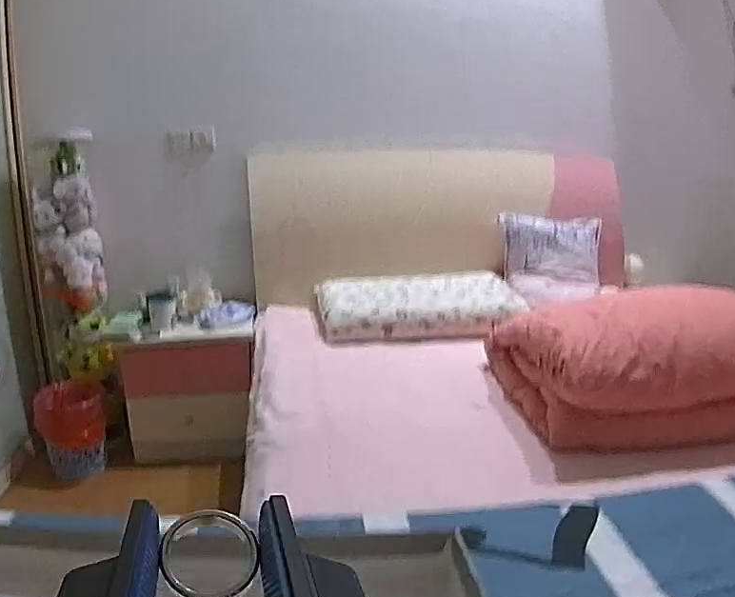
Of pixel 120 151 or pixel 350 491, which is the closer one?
pixel 350 491

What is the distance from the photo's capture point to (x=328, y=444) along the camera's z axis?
43.95 inches

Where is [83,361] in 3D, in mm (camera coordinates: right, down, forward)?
(-985, 210, 1875)

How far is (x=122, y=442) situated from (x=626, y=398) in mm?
1670

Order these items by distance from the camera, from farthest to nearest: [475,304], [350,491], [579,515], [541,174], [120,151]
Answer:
[541,174]
[120,151]
[475,304]
[350,491]
[579,515]

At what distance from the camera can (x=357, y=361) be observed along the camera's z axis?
1.56 metres

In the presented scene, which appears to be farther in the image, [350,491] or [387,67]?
[387,67]

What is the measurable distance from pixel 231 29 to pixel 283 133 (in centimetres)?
44.0

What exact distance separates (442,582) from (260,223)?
1874mm

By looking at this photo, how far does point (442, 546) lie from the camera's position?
278mm

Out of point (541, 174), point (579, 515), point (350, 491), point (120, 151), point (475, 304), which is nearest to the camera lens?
point (579, 515)

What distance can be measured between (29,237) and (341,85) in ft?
4.22

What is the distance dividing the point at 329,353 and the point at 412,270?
62.5 centimetres

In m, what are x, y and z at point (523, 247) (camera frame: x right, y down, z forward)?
(0.570, -0.191, 2.082)

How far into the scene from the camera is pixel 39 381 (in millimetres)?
1984

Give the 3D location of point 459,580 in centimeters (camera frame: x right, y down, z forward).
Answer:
(4.9, 12.7, 25.0)

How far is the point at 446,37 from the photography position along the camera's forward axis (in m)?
2.09

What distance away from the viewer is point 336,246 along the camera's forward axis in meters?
2.09

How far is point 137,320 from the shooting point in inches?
75.14

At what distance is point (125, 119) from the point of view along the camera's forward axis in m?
1.97

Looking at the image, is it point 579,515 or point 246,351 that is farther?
point 246,351

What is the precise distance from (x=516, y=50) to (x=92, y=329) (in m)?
1.91

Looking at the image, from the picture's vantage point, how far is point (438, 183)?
83.17 inches
